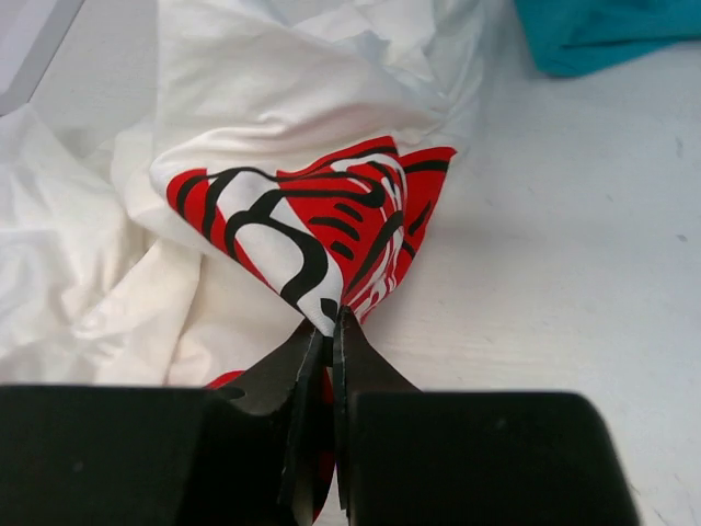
> tool tip to the teal garment at pixel (567, 52), distance please
(in cm) No need to be exact. Format: JSON
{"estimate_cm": 28}
